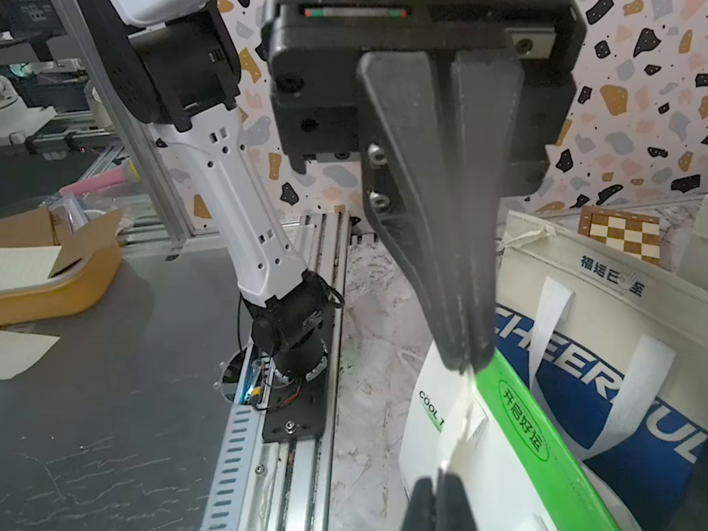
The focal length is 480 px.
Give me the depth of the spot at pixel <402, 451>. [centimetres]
42.2 centimetres
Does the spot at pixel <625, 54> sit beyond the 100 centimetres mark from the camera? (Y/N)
N
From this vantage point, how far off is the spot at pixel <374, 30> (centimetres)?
13.1 centimetres
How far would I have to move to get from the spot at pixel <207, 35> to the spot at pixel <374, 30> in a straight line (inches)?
13.3 inches
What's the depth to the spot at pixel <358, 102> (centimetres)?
13.6 centimetres
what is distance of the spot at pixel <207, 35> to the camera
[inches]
16.6 inches
